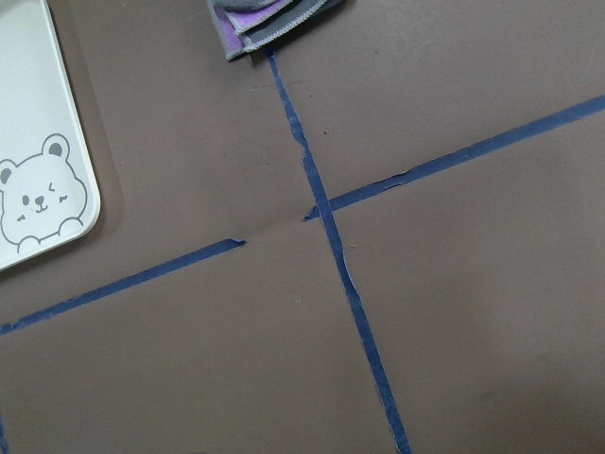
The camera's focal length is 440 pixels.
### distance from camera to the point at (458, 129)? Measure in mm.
Approx. 328 mm

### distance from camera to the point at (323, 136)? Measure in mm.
Approx. 357 mm

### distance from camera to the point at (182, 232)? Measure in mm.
Approx. 390 mm

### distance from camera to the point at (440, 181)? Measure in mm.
Approx. 330 mm

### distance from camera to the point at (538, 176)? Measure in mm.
Approx. 312 mm

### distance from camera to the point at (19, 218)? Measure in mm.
Approx. 442 mm

